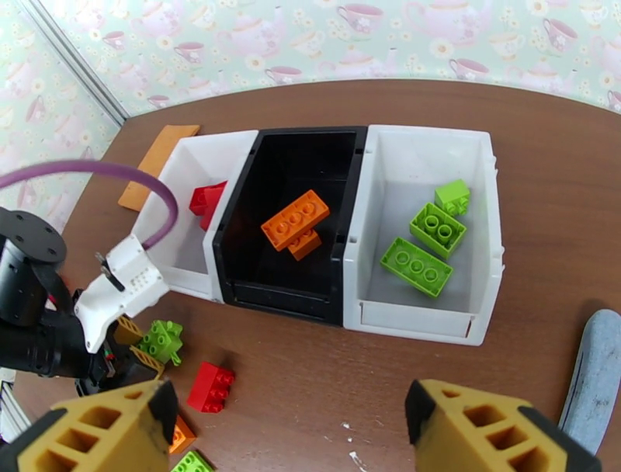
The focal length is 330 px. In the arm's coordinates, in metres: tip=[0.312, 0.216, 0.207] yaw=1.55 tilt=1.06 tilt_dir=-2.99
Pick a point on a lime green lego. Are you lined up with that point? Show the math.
Lime green lego: pixel (412, 264)
Spot straight below the gripper: (367, 411)
Offset right in the image ~ 0.053 m
Offset up in the image ~ 0.126 m
Image right, in the arm's axes = (cos(yaw), sin(yaw)) = (cos(1.55), sin(1.55)) = (0.021, 1.000)
Image up, in the arm's axes = (-sin(yaw), cos(yaw)) = (-1.000, 0.021)
Move = offset right * image right + offset up * image up = 0.053 * (0.021, 1.000) + 0.126 * (-1.000, 0.021) = (-0.125, 0.056) m
Target = tip + move = (0.312, 0.216) + (-0.125, 0.056) = (0.187, 0.272) m
Length of the move = sqrt((-0.125)**2 + 0.056**2) = 0.137 m
Lined up (within 0.02 m)? 0.137 >= 0.02, so no
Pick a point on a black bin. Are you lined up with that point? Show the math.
Black bin: pixel (294, 161)
Spot straight below the gripper: (367, 411)
Offset right in the image ~ -0.052 m
Offset up in the image ~ 0.260 m
Image right, in the arm's axes = (cos(yaw), sin(yaw)) = (cos(1.55), sin(1.55)) = (0.021, 1.000)
Image up, in the arm's axes = (-sin(yaw), cos(yaw)) = (-1.000, 0.021)
Move = offset right * image right + offset up * image up = -0.052 * (0.021, 1.000) + 0.260 * (-1.000, 0.021) = (-0.261, -0.047) m
Target = tip + move = (0.312, 0.216) + (-0.261, -0.047) = (0.051, 0.169) m
Length of the move = sqrt((-0.261)**2 + (-0.047)**2) = 0.265 m
Lined up (within 0.02 m)? 0.265 >= 0.02, so no
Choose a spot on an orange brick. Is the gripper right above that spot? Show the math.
Orange brick: pixel (287, 225)
Spot straight below the gripper: (367, 411)
Offset right in the image ~ -0.059 m
Offset up in the image ~ 0.175 m
Image right, in the arm's axes = (cos(yaw), sin(yaw)) = (cos(1.55), sin(1.55)) = (0.021, 1.000)
Image up, in the arm's axes = (-sin(yaw), cos(yaw)) = (-1.000, 0.021)
Move = offset right * image right + offset up * image up = -0.059 * (0.021, 1.000) + 0.175 * (-1.000, 0.021) = (-0.176, -0.055) m
Target = tip + move = (0.312, 0.216) + (-0.176, -0.055) = (0.136, 0.161) m
Length of the move = sqrt((-0.176)**2 + (-0.055)**2) = 0.184 m
Lined up (within 0.02 m)? 0.184 >= 0.02, so no
